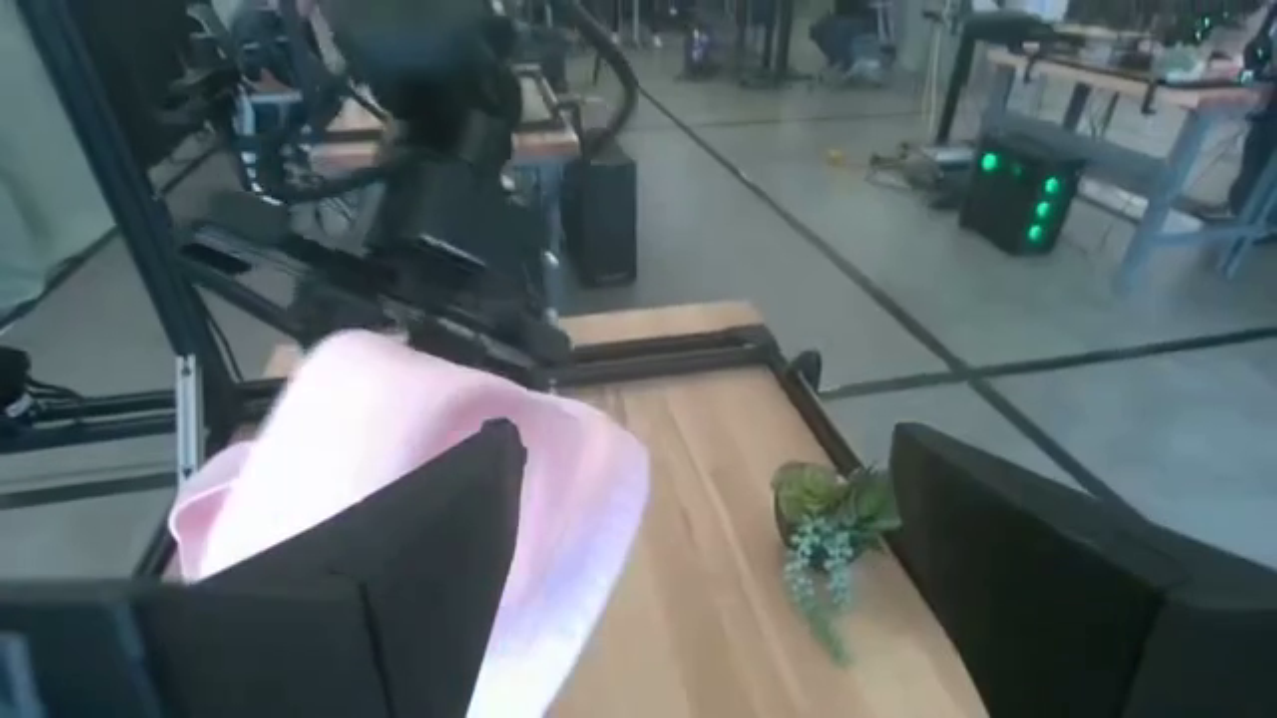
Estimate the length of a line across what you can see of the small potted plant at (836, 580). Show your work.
Physical span ≈ 16.6 cm
Edges: (836, 471), (836, 659)
Span in pixels = 659 − 471 = 188 px
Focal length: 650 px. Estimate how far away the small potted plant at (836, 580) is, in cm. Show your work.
Depth = focal length × physical span ÷ span in pixels = 650 × 16.6 ÷ 188 = 57.4 cm
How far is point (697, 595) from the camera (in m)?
0.61
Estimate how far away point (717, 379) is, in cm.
90.6
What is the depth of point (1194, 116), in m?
2.55
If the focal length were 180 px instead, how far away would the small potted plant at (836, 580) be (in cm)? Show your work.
Depth = focal length × physical span ÷ span in pixels = 180 × 16.6 ÷ 188 = 15.9 cm
